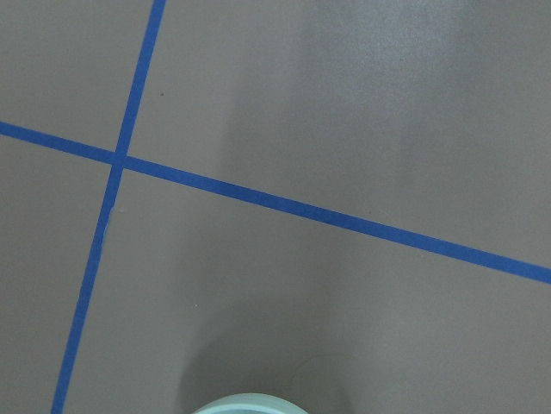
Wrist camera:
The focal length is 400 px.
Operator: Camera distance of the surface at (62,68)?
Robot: Close to 31.2 cm.
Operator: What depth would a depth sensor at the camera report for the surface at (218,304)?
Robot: The surface at (218,304) sits about 29.9 cm away.
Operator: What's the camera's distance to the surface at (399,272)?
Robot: Its depth is about 28.3 cm.
